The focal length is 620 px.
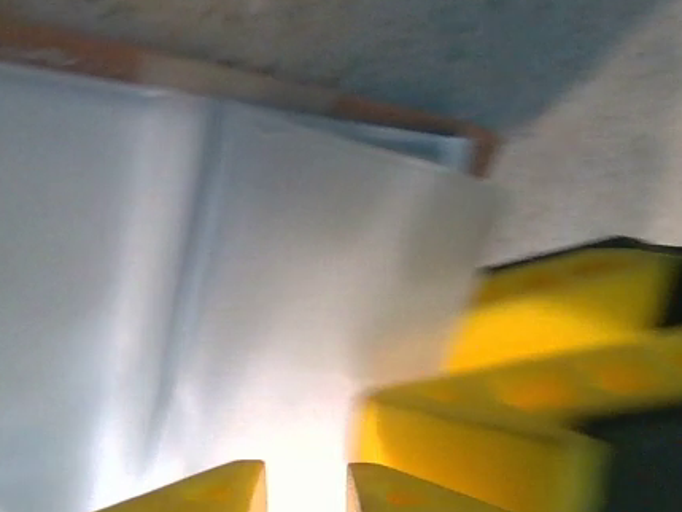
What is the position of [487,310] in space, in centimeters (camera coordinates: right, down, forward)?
(2.9, 1.1, 12.6)

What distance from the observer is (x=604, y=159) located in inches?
9.06

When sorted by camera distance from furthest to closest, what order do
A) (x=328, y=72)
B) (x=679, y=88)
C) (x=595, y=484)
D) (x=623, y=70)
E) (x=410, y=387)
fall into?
(x=679, y=88)
(x=623, y=70)
(x=328, y=72)
(x=410, y=387)
(x=595, y=484)

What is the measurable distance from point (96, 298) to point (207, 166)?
31mm

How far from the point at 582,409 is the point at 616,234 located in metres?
0.198

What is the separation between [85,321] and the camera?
105 mm

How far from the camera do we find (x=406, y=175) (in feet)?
0.464

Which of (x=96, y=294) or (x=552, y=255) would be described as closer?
(x=96, y=294)

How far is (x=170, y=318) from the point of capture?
118mm

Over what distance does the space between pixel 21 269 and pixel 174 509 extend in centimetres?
4.7

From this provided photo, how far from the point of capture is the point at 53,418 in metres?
0.107

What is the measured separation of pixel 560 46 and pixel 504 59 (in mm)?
27

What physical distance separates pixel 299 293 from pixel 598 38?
0.434 ft

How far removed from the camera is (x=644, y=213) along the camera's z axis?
0.908ft

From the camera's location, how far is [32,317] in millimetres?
98

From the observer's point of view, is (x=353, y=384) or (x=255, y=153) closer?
(x=255, y=153)

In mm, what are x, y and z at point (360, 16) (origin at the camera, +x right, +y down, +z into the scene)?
(4, -49, 128)

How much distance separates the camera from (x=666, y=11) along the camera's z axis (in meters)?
0.224

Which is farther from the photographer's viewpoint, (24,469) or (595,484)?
(24,469)

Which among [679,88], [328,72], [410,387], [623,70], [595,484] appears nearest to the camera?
[595,484]

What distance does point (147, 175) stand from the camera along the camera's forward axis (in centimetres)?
10.4

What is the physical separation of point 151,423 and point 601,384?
0.084 metres

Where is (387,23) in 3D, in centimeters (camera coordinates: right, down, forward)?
(1.0, -5.0, 13.4)
